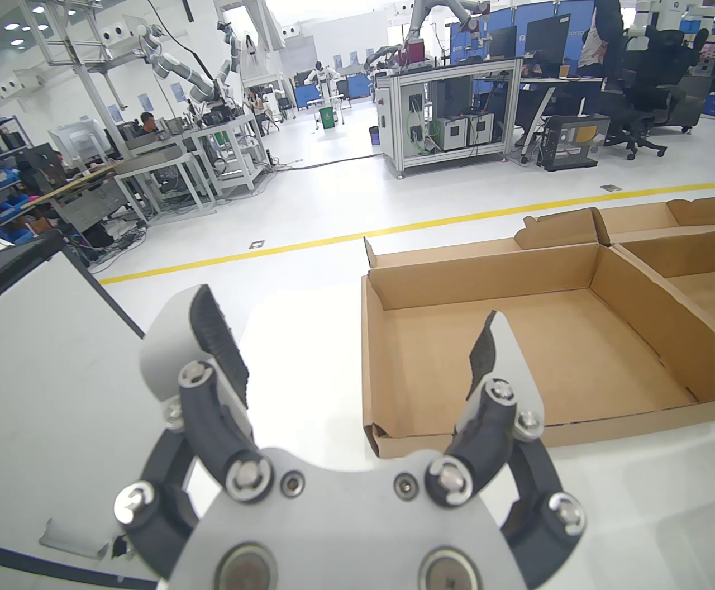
Please identify which of pixel [390, 359] and pixel [458, 42] is nearest the camera. Reply in plain English. -> Pixel [390, 359].
How far is pixel [625, 115] from where the picture was taken, in m? Reply in plain English. -> Pixel [625, 115] sits about 2.38 m away.
How far from the camera would you say pixel [160, 89] is, in m? Reply in plain English. -> It's about 3.87 m away.
For the log: distance between pixel [160, 89] and pixel [625, 115], in m? Reply in plain English. -> 6.08 m or so.
Camera-to-pixel [214, 54] range, in m? Reply in plain English. -> Approximately 3.71 m.
what depth is pixel [418, 138] at
[m] Reply in plain English. -> Close to 2.84 m.
Camera-to-pixel [591, 490] range, in m? Reply in plain English. -> Maybe 0.20 m.
Distance from pixel [418, 138] to pixel [214, 54], in m? Reply in plain English. -> About 3.45 m, straight-line.
